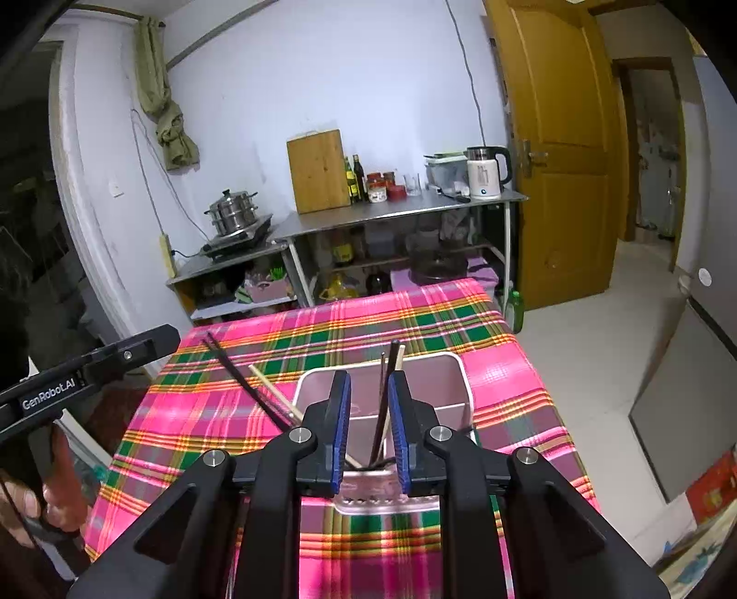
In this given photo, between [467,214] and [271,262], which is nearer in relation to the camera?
[271,262]

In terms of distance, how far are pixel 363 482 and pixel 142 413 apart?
20.83 inches

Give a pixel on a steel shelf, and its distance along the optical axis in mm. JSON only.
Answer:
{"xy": [406, 212], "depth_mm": 1149}

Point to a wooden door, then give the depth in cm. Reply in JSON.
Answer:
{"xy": [562, 152], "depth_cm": 102.2}

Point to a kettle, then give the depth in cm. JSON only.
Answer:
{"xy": [484, 173], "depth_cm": 104.4}

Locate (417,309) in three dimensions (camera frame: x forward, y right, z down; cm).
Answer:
(56.9, 10.1, -0.1)

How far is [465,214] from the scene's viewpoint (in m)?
1.459

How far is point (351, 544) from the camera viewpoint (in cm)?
22.1

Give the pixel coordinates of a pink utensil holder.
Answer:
[454,406]

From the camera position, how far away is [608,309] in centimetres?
134.8

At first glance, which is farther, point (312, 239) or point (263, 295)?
point (312, 239)

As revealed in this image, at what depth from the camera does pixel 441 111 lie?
4.155ft

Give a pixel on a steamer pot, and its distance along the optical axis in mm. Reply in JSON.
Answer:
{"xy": [233, 214], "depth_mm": 1259}

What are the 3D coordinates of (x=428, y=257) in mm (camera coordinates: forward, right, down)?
(1445, 321, -272)

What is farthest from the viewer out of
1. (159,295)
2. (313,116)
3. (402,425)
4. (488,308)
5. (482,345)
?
(313,116)

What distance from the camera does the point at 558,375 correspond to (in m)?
1.108

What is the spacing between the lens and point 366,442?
0.245m

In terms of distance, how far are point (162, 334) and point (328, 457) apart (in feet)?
0.445

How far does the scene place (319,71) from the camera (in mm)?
1148

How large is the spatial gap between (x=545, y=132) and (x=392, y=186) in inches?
34.97

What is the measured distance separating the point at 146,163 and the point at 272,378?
59.39 inches

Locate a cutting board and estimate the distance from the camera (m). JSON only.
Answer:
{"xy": [318, 171], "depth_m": 1.414}

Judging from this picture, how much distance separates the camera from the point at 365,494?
0.742ft
